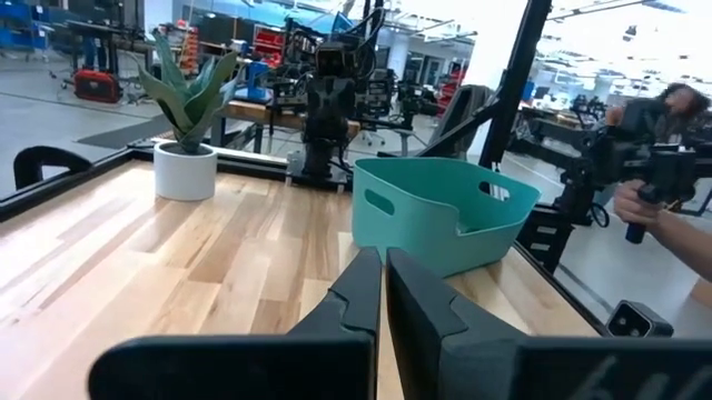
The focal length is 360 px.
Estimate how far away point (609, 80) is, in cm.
411.3
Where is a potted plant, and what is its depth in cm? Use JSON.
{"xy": [191, 100], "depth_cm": 54.0}
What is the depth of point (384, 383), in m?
0.314
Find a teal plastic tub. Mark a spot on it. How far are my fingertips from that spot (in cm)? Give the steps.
Where the fingertips would meet: pixel (391, 266), depth ≈ 11.0 cm
Teal plastic tub: pixel (426, 211), depth ≈ 43.1 cm
Ahead = object depth − fingertip depth = 43.1 − 11.0 = 32.1 cm
Right of the fingertips ≈ 7.1 cm
Down from the fingertips ≈ -0.9 cm
Distance = √(ahead² + right² + down²) = √(32.1² + 7.1² + (-0.9)²) = 32.9 cm
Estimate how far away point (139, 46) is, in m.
4.484
